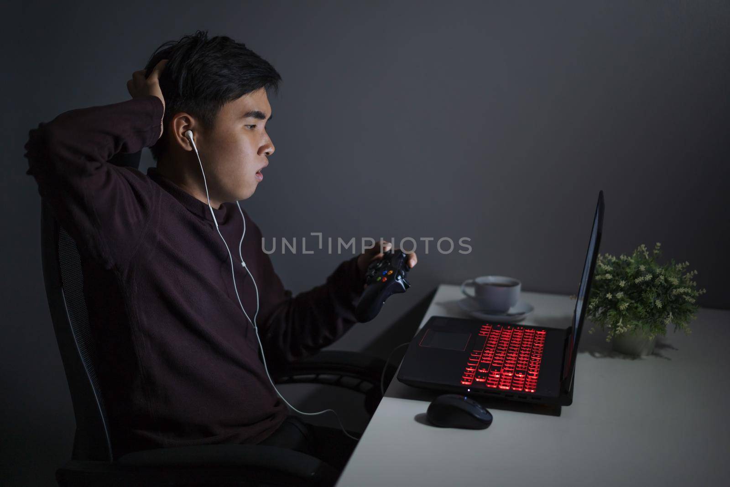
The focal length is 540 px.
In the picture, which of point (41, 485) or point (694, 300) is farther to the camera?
point (41, 485)

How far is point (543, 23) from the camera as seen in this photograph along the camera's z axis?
1.33m

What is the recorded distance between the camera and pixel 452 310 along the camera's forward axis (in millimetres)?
1321

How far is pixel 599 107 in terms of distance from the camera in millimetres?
1346

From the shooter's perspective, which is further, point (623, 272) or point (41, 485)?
point (41, 485)

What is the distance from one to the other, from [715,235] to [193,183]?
4.12 feet

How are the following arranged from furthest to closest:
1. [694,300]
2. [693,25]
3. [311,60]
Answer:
[311,60]
[693,25]
[694,300]

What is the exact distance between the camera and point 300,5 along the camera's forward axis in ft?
4.82

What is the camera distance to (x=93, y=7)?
157 cm

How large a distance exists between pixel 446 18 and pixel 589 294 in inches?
35.5

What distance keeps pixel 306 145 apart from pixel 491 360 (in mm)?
856

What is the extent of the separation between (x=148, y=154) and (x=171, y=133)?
0.65m

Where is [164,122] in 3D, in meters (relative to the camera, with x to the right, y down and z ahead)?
(-0.39, -0.23, 1.05)

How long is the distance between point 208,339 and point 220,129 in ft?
1.31

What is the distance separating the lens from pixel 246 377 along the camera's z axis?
1057mm

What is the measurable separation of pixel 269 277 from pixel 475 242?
0.57 meters

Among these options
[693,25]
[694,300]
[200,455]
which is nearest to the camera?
[200,455]

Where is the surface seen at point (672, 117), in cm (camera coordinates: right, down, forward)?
(75, -31, 132)

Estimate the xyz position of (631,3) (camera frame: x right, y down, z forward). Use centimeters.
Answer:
(63, -57, 128)

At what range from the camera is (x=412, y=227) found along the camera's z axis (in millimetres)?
1518

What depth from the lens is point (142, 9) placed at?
61.1 inches

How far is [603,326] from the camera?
3.65 ft

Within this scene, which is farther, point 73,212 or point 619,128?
point 619,128
